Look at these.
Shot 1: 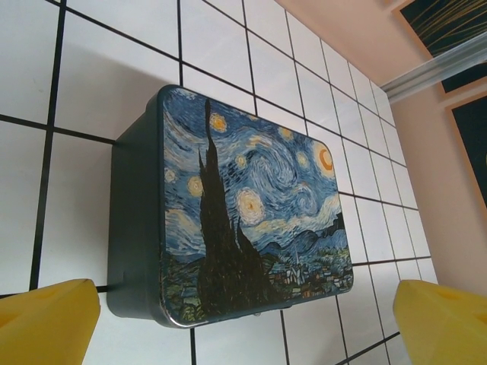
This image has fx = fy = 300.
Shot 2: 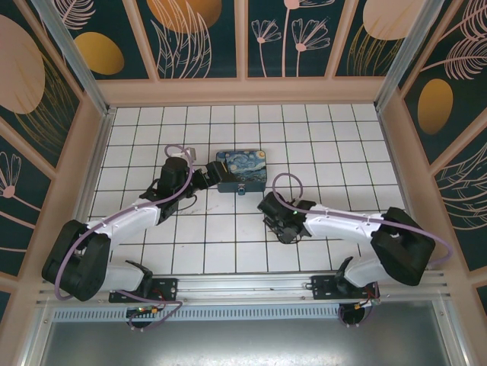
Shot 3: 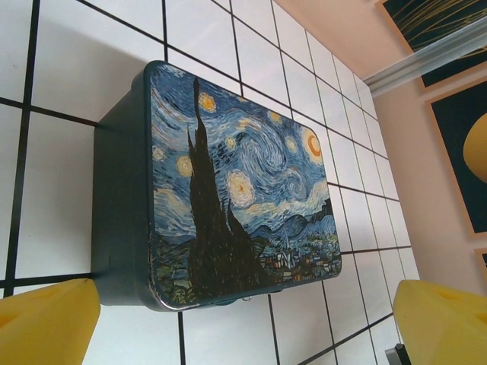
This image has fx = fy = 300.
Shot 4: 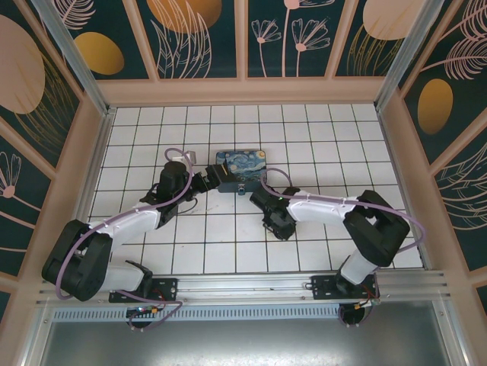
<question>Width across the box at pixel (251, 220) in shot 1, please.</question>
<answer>128 mm</answer>
